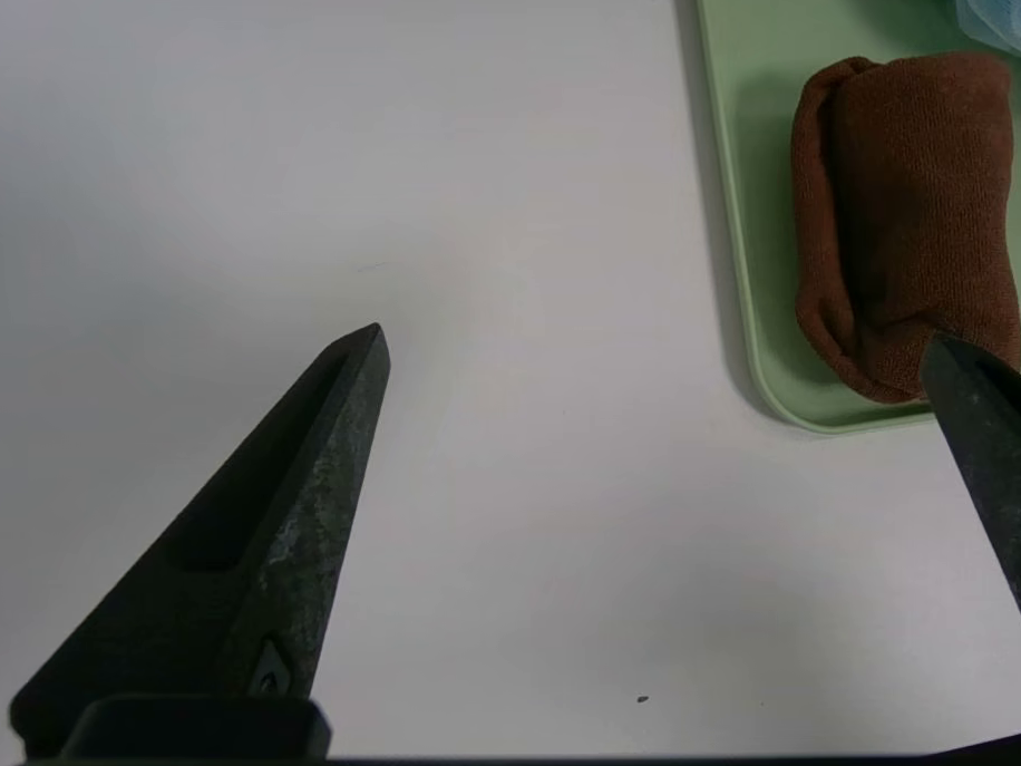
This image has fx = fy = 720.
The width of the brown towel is 7.1 cm.
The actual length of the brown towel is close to 12.2 cm.
